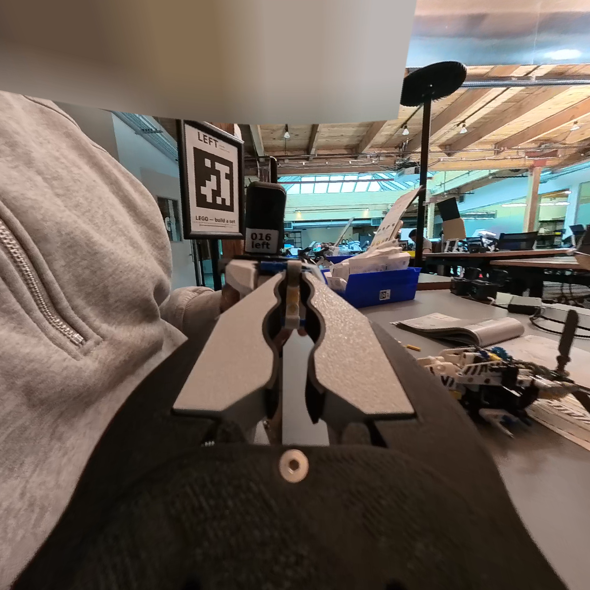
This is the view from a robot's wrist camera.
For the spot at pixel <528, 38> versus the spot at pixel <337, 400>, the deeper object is the spot at pixel <528, 38>.
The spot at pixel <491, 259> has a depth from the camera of 228.6cm.
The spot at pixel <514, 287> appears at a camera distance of 229.9cm.
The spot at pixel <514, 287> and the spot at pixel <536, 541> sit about 287.9cm from each other.
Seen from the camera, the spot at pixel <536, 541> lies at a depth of 14.4cm.
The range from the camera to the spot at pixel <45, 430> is 11.9cm.
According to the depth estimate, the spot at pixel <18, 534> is 9.3cm from the camera.
